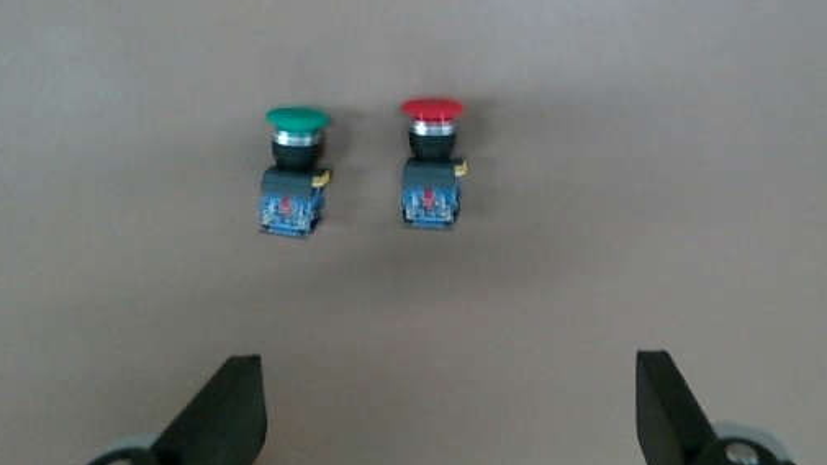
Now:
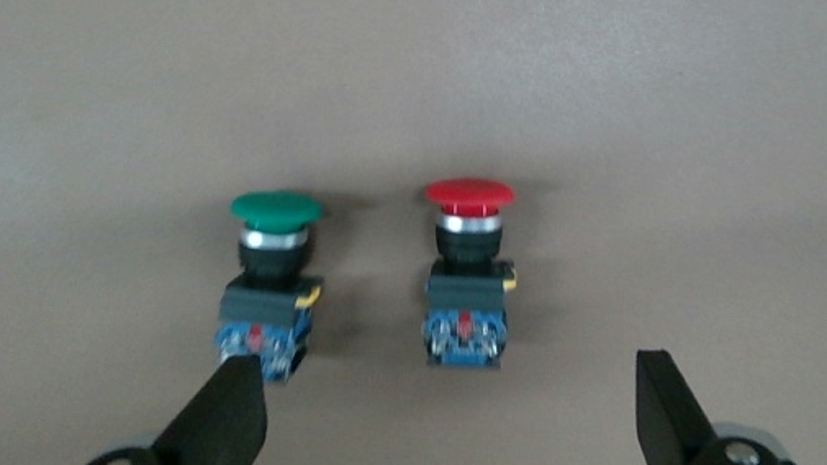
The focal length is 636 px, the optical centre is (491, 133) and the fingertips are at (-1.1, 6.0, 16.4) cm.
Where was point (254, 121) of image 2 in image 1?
[281, 56]
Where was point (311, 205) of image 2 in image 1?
[322, 115]
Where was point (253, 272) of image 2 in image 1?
[282, 162]
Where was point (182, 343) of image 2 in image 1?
[234, 213]
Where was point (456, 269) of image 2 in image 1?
[422, 161]
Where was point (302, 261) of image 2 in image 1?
[317, 155]
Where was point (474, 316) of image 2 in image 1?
[435, 194]
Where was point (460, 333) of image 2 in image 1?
[426, 205]
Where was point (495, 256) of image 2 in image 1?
[452, 153]
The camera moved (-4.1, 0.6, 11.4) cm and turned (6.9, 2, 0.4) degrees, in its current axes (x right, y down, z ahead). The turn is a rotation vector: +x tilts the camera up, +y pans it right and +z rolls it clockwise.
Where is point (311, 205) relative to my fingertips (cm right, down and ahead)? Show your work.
In image 1: (322, 115)
Lens distortion: small
Without the rotation = (322, 115) rotated by (-6.9, -2, -0.4) degrees = (297, 193)
Shift in x = 297 - 311 = -14 px
Pixels from centre = 297 - 491 = -194 px
Depth = (focal length * move right - pixels from centre * move ahead) / shift = (636 * (-4.1) - (-194) * 11.4) / (-14) = (-2607.6 - (-2211.6)) / (-14) = -396 / (-14) = 28.3 cm
Right of the camera = (x - centre x) * depth / focal length = (311 - 491) * 28.3 / 636 = -8.0 cm
Down from the camera = (y - centre y) * depth / focal length = (205 - 133) * 28.3 / 636 = 3.2 cm
Offset = (right, down, depth) - fingertips = (-8.0, 3.2, 28.3) - (-1.1, 6.0, 16.4) = (-6.9, -2.8, 11.9) cm
Between the fingers? no
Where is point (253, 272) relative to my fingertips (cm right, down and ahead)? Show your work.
In image 1: (282, 162)
Lens distortion: small
Without the rotation = (282, 162) rotated by (-6.9, -2, -0.4) degrees = (255, 242)
Shift in y = 242 - 272 = -30 px
Pixels from centre = 242 - 133 = 109 px
Depth = (focal length * move down - pixels from centre * move ahead) / shift = (636 * 0.6 - 109 * 11.4) / (-30) = (381.6 - 1242.6) / (-30) = -861 / (-30) = 28.7 cm
Right of the camera = (x - centre x) * depth / focal length = (253 - 491) * 28.7 / 636 = -10.7 cm
Down from the camera = (y - centre y) * depth / focal length = (272 - 133) * 28.7 / 636 = 6.3 cm
Offset = (right, down, depth) - fingertips = (-10.7, 6.3, 28.7) - (-1.1, 6.0, 16.4) = (-9.6, 0.3, 12.3) cm
Between the fingers? no
